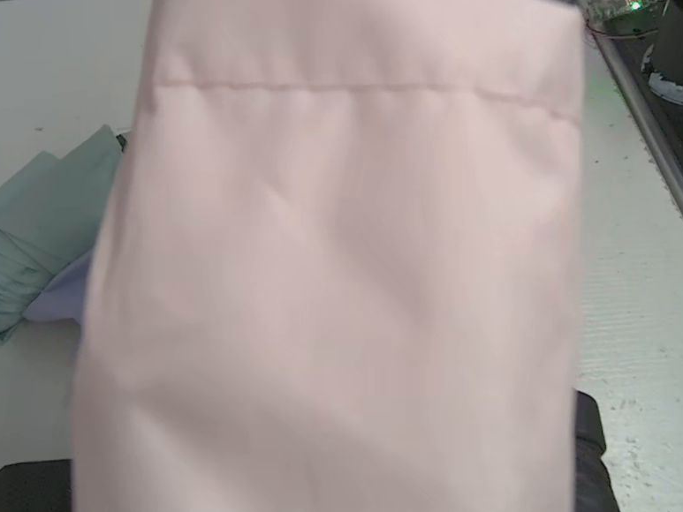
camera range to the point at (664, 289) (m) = 0.342
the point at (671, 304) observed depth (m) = 0.337
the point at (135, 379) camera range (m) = 0.048
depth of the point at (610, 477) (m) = 0.284
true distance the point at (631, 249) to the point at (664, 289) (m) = 0.027
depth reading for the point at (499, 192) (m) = 0.054
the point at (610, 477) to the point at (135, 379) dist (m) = 0.283
